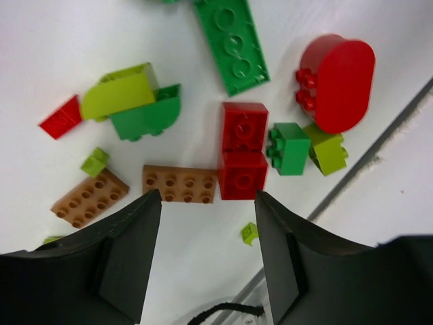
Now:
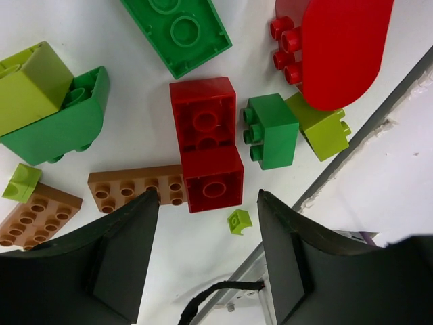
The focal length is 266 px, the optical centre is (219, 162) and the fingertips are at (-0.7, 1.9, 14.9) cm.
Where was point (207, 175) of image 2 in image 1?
[242, 167]
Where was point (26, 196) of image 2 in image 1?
[96, 171]
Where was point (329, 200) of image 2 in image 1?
[329, 226]
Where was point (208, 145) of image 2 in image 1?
[242, 150]
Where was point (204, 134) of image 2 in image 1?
[241, 140]
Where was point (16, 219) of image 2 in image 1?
[78, 193]
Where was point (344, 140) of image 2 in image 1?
[342, 160]
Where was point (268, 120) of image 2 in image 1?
[289, 135]
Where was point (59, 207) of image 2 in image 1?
[113, 189]
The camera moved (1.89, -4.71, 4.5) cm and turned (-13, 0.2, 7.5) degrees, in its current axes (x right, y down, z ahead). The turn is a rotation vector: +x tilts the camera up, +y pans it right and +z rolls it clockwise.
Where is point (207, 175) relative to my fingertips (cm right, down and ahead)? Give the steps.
In image 1: (242, 167)
Lens distortion: small
With the camera's turn undone = (242, 167) rotated by (13, -0.2, -7.5) degrees = (238, 103)
Disparity in y = 103 - 175 = -72 px
Pixels from centre = 103 - 162 = -59 px
Depth = (focal length × move down - pixels from centre × move ahead) / disparity = (266 × (-4.71) - (-59) × 4.5) / (-72) = (-1252.86 - (-265.5)) / (-72) = -987.36 / (-72) = 13.7 cm
Right of the camera = (x - centre x) × depth / focal length = (207 - 219) × 13.7 / 266 = -0.6 cm
Down from the camera = (y - centre y) × depth / focal length = (175 - 162) × 13.7 / 266 = 0.7 cm
Offset = (right, down, depth) - fingertips = (-0.6, 0.7, 13.7) - (-0.7, 1.9, 14.9) = (0.1, -1.2, -1.2) cm
Between the fingers? maybe
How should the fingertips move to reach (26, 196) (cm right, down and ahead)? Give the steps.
In image 1: (96, 171)
Lens distortion: small
With the camera's turn undone = (96, 171) rotated by (13, -0.2, -7.5) degrees = (92, 127)
Disparity in y = 127 - 196 = -69 px
Pixels from centre = 127 - 162 = -35 px
Depth = (focal length × move down - pixels from centre × move ahead) / disparity = (266 × (-4.71) - (-35) × 4.5) / (-69) = (-1252.86 - (-157.5)) / (-69) = -1095.36 / (-69) = 15.9 cm
Right of the camera = (x - centre x) × depth / focal length = (26 - 219) × 15.9 / 266 = -11.5 cm
Down from the camera = (y - centre y) × depth / focal length = (196 - 162) × 15.9 / 266 = 2.0 cm
Offset = (right, down, depth) - fingertips = (-11.5, 2.0, 15.9) - (-0.7, 1.9, 14.9) = (-10.8, 0.1, 1.0) cm
Between the fingers? no
